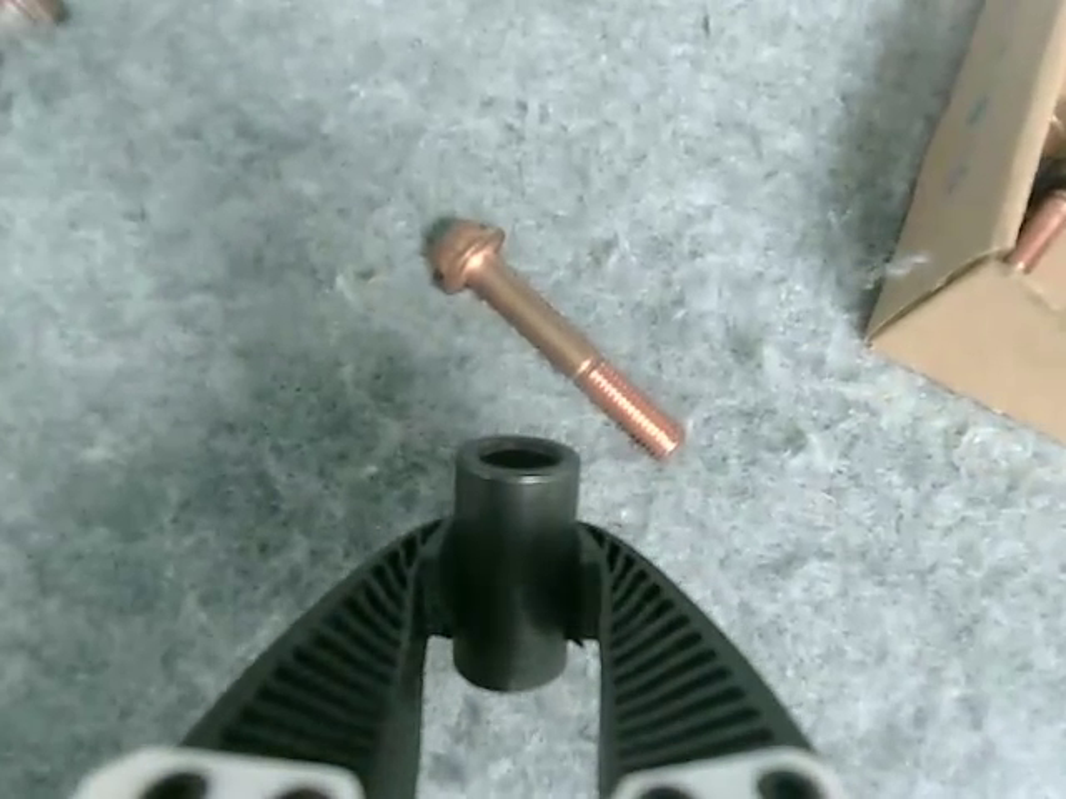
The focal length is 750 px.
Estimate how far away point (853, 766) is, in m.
0.160
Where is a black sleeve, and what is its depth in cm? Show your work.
Location: (518, 500)
Edges: (507, 435), (515, 691)
Span in the image = √((515 - 507)² + (691 - 435)²) = 256 px
Physical span ≈ 4.0 cm
Distance = focal length × physical span / span in the image = 750 × 4.0 / 256 = 11.7 cm
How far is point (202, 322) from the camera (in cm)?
17.1
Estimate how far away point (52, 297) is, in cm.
16.9
